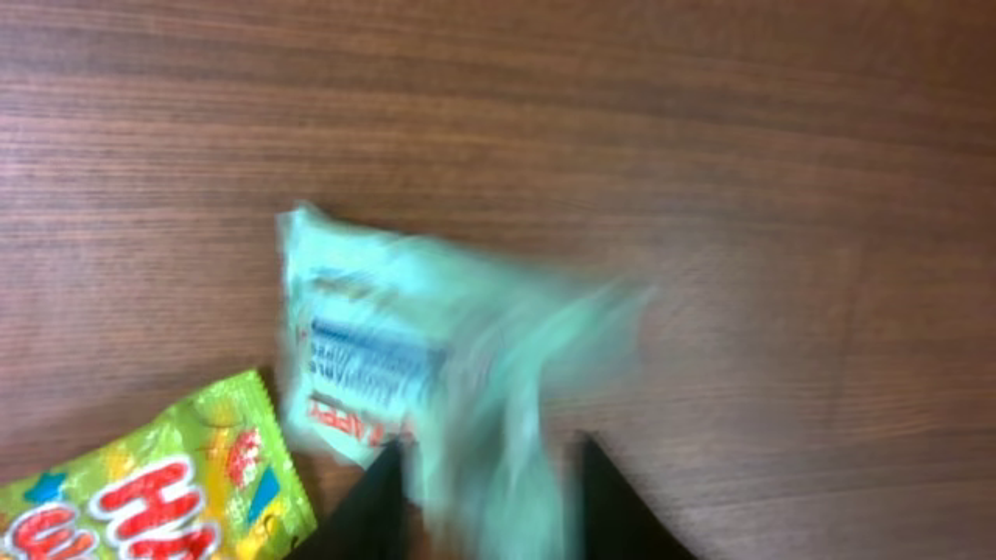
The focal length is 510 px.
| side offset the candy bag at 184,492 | left 0.103 meters |
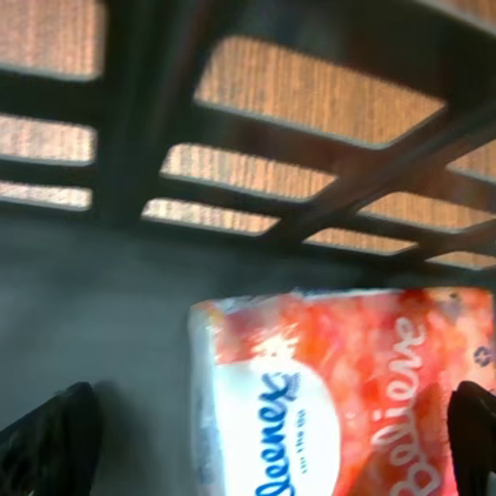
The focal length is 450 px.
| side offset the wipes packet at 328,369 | right 0.011 meters |
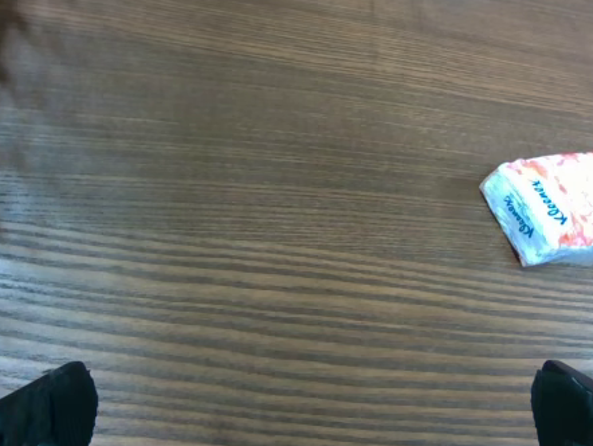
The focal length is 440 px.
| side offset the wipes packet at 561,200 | right 0.127 meters |
